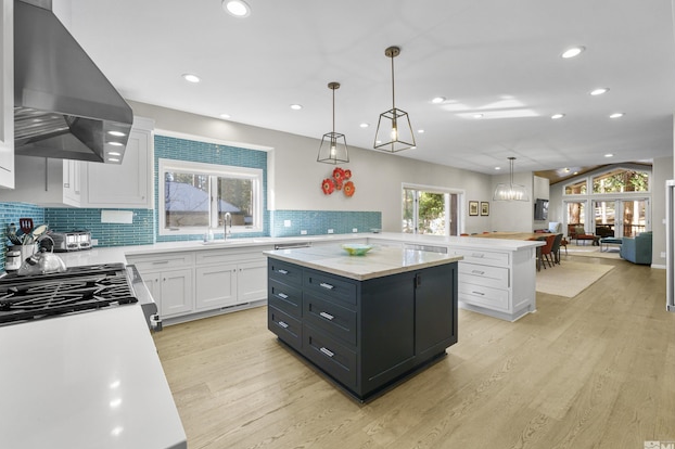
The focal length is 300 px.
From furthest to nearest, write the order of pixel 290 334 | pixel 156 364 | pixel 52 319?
1. pixel 290 334
2. pixel 52 319
3. pixel 156 364

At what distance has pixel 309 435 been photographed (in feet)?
5.68

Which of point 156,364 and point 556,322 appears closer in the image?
point 156,364

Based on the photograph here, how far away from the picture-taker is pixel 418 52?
2.48m

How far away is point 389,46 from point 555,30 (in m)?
1.21

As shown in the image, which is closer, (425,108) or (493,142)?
(425,108)

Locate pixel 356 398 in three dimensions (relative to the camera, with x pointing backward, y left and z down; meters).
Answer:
(-2.05, -0.13, 1.18)

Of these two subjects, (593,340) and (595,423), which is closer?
(595,423)

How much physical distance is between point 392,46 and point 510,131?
334 centimetres

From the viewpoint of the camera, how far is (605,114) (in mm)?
3934

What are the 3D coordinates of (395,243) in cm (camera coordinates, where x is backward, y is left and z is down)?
(-475, -92, 30)

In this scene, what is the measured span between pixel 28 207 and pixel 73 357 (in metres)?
2.65

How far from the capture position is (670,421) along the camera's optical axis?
1.79 meters

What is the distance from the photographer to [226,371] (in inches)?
96.0

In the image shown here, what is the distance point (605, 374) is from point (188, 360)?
11.1 ft

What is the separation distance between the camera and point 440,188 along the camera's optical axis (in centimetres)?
764

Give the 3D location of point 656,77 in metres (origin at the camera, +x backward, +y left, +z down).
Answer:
(-2.88, -3.10, -1.43)

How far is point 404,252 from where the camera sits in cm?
283

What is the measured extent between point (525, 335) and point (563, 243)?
722 cm

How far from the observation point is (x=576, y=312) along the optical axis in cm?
375

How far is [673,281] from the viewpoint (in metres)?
3.50

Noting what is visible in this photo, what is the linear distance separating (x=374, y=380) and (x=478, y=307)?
2342 millimetres

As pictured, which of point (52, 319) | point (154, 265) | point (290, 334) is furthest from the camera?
point (154, 265)
